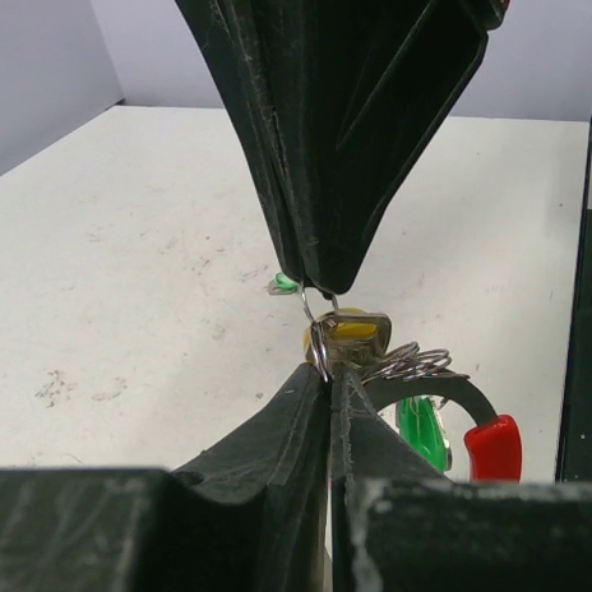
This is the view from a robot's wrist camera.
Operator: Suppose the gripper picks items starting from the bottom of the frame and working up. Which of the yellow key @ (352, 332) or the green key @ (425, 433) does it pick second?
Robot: the yellow key
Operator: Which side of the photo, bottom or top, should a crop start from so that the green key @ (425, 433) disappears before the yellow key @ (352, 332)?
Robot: bottom
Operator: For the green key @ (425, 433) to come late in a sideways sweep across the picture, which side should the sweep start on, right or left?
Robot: left
